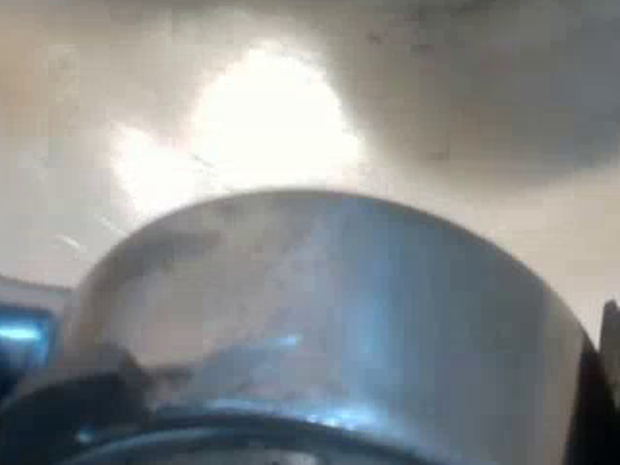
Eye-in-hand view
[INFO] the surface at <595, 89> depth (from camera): 16.7 centimeters.
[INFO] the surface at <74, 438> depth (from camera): 9.1 centimeters.
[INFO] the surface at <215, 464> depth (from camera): 12.0 centimeters.
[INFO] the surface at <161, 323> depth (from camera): 9.7 centimeters.
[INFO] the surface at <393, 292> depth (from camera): 9.9 centimeters.
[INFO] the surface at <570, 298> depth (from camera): 18.3 centimeters.
